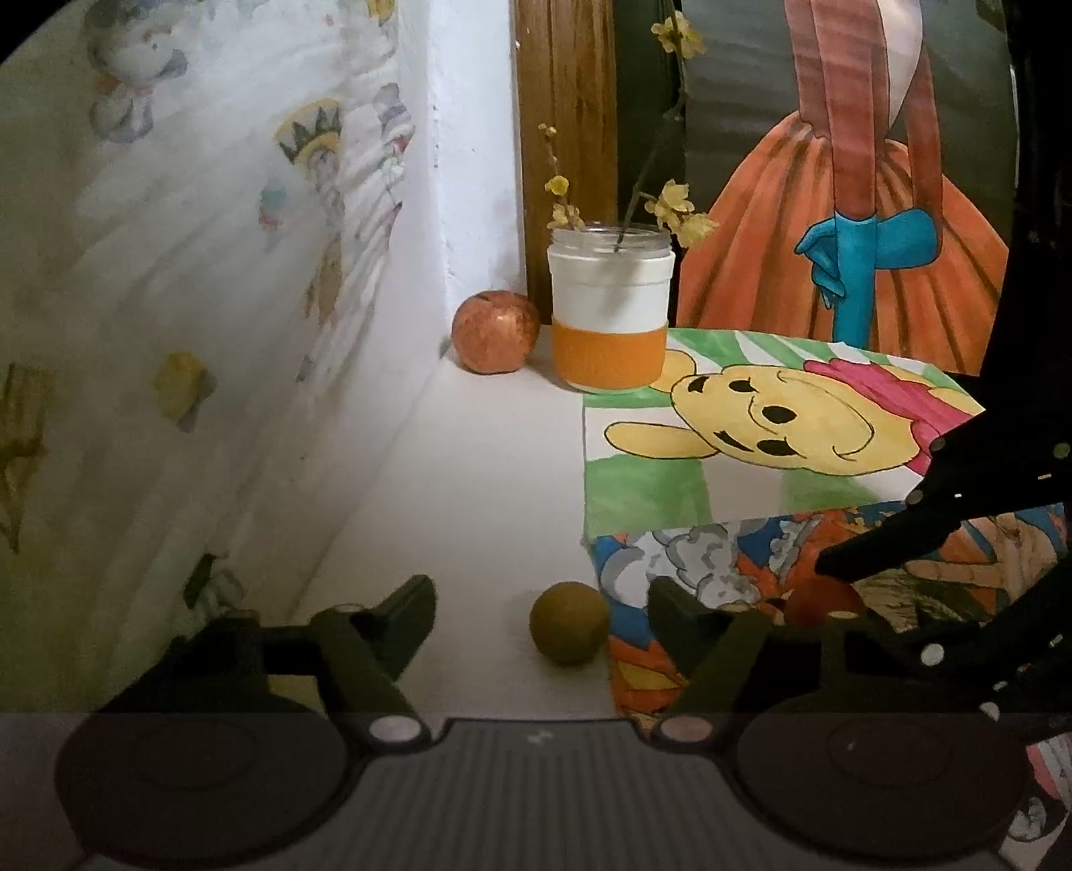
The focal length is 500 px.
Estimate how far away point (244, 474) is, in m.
0.112
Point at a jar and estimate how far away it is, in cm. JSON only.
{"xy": [609, 309], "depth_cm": 28.9}
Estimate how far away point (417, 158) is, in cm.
29.2
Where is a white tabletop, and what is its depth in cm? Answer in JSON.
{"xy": [483, 482], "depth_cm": 24.4}
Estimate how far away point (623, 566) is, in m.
0.192
